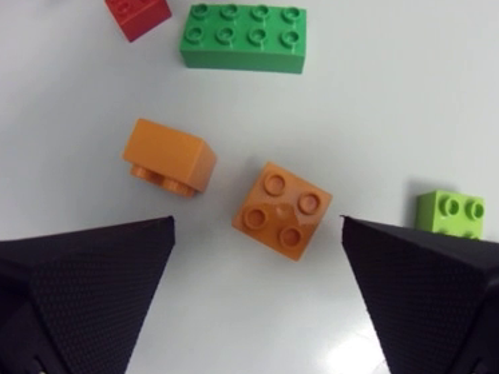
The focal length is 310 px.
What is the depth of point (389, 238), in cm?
8.0
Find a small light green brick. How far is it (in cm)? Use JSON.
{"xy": [450, 210], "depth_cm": 12.0}
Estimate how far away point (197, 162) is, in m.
0.117
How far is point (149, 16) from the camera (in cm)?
16.1
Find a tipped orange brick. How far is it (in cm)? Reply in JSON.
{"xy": [171, 158], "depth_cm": 11.6}
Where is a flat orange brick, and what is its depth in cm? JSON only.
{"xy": [284, 210], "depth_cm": 12.2}
